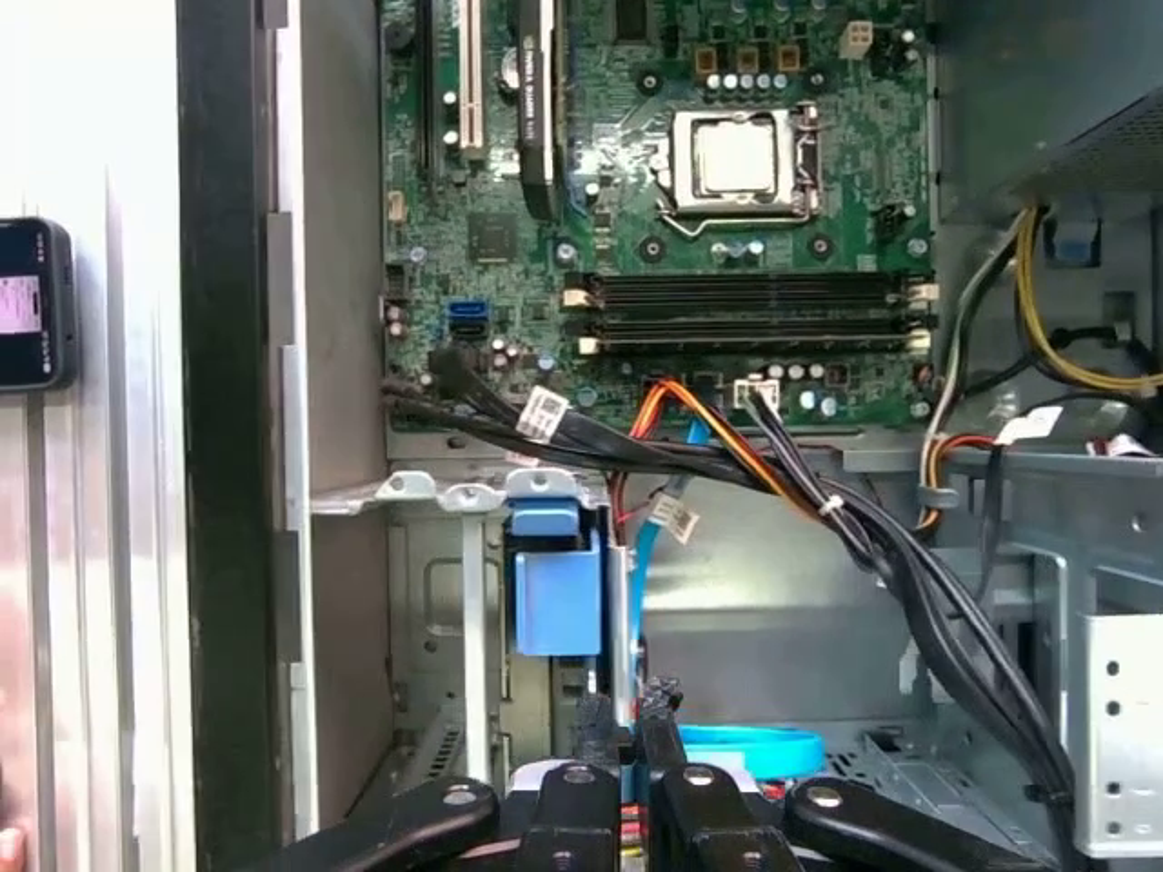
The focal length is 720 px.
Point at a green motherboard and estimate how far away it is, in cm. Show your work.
Location: (640, 191)
Opposite edges: (386, 213), (929, 213)
Apparent span = 929 - 386 = 543 px
Real span ~ 24.3 cm
Distance from the camera = focal length * real span / apparent span = 720 * 24.3 / 543 = 32.2 cm
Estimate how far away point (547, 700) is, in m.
0.188
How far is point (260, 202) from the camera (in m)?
0.166
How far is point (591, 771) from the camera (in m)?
0.117
